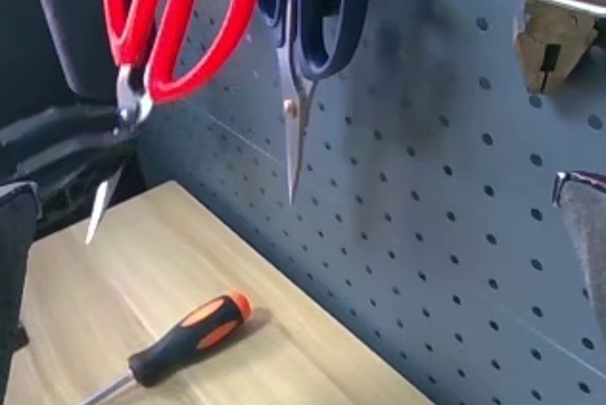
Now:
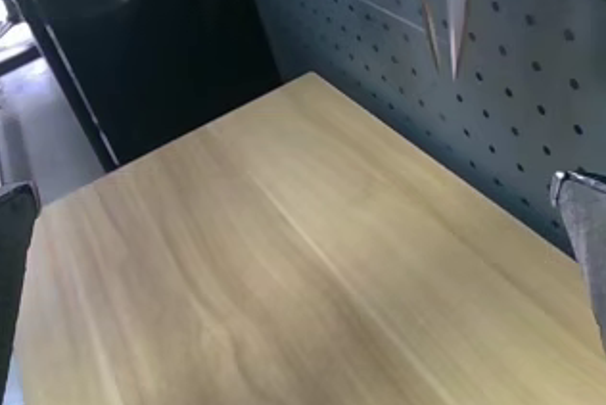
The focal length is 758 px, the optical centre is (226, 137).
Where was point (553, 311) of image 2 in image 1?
out of view
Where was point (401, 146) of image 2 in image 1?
[247, 258]
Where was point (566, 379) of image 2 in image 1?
out of view
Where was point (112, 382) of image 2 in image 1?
out of view
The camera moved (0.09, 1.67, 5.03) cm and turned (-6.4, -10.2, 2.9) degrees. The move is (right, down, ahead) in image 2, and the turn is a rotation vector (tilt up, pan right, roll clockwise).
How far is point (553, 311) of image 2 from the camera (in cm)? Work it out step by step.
Match in image 1: out of view, so can't triangulate
Depth by eye ≈ 35.3 cm
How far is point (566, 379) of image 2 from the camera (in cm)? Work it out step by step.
Match in image 1: out of view, so can't triangulate
Depth by eye ≈ 32.5 cm
